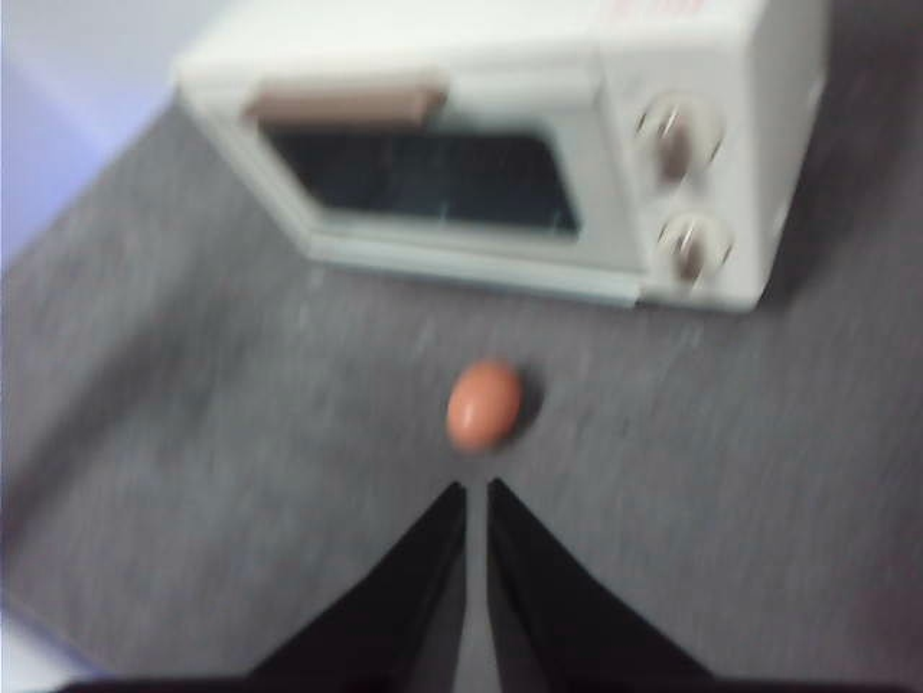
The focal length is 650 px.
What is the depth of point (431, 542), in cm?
9.5
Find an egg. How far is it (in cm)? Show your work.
Pixel: (485, 406)
Opposite edges: (472, 451), (495, 359)
Span in pixels = √((495 − 472)² + (451 − 359)²) = 95 px
Physical span ≈ 6.0 cm
Depth = focal length × physical span / span in pixels = 650 × 6.0 / 95 = 41.1 cm
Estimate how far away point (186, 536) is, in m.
0.449
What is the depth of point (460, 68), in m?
0.319
